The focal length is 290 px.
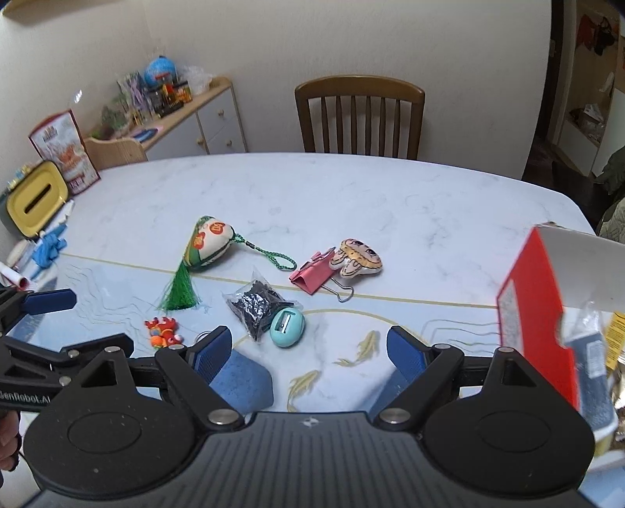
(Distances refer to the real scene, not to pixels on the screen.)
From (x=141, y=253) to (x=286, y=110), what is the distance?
93.0cm

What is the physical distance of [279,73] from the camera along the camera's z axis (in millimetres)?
965

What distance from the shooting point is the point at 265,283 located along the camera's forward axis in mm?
324

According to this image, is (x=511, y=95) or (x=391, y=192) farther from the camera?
(x=511, y=95)

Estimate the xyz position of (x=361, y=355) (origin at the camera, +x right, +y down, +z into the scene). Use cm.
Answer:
(4.8, 8.8, 26.1)

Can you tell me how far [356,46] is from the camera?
835mm

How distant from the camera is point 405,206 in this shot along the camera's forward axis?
397 millimetres

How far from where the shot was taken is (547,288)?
0.169m

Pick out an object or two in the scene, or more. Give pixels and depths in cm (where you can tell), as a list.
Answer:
- sideboard [203, 121]: 87.9 cm
- globe [159, 70]: 86.1 cm
- yellow bin [33, 195]
- wooden chair [360, 85]: 86.0 cm

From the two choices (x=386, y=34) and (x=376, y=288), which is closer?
(x=376, y=288)

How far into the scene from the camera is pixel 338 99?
0.928 m

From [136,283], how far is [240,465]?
1.263 feet

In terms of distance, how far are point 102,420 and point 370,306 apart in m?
0.274

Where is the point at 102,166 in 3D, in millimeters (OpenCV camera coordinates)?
(-601, -272, 659)

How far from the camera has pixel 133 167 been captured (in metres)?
0.622

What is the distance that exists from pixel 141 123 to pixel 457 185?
0.982 metres

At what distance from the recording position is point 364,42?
0.818 metres

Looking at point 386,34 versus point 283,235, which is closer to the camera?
point 283,235
